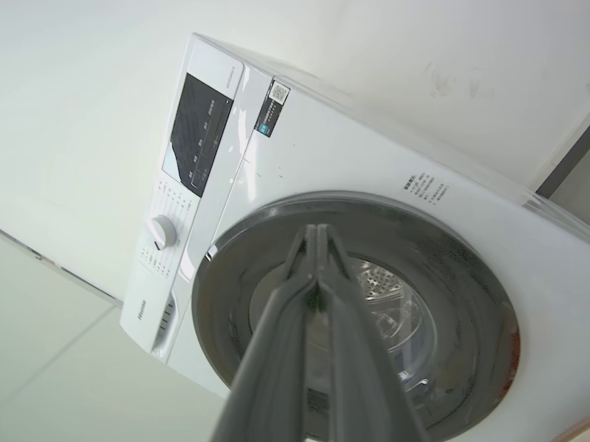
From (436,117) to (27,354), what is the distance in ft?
5.290

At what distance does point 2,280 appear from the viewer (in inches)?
51.84

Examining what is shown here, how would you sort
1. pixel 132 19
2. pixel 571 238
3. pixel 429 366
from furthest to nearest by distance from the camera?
pixel 132 19 > pixel 429 366 > pixel 571 238

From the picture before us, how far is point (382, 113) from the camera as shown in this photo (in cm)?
90.8

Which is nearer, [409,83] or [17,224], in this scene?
[409,83]

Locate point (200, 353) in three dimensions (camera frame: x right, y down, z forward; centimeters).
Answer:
(-18.3, 25.6, 59.7)

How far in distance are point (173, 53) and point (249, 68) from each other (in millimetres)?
784

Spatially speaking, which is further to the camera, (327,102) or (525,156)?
(525,156)

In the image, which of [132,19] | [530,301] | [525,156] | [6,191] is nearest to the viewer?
[530,301]

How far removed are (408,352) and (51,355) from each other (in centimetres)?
128.7

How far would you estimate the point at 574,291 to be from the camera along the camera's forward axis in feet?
1.239

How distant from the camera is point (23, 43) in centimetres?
111.8

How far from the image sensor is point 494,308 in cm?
37.1

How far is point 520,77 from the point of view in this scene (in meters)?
0.778

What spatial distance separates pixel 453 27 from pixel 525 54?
0.204 m

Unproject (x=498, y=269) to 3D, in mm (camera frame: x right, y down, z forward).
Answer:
(273, 66, 391)

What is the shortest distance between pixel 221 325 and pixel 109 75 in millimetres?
1026

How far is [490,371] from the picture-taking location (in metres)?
0.410

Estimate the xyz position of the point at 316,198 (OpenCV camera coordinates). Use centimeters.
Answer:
(2.6, -2.8, 37.7)

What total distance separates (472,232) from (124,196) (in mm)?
1271

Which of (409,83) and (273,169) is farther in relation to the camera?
(409,83)

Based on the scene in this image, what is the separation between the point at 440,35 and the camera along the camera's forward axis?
0.796 meters

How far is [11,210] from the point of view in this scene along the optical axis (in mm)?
1461
